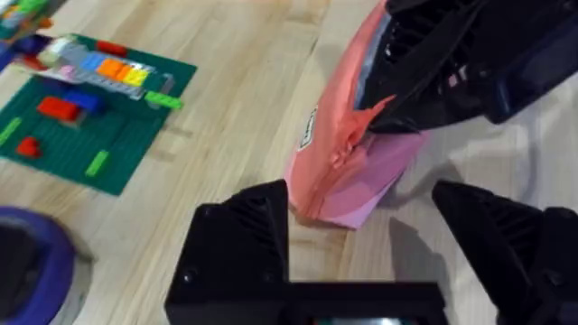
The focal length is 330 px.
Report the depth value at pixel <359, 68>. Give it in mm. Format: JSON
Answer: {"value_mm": 208}
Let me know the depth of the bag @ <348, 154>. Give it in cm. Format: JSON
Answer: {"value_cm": 20.7}
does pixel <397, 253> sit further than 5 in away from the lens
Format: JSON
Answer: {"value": true}
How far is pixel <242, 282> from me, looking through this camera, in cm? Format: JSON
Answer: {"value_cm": 12.2}
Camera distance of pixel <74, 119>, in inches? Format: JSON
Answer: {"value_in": 12.3}
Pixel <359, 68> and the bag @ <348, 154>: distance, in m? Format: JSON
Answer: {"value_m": 0.055}
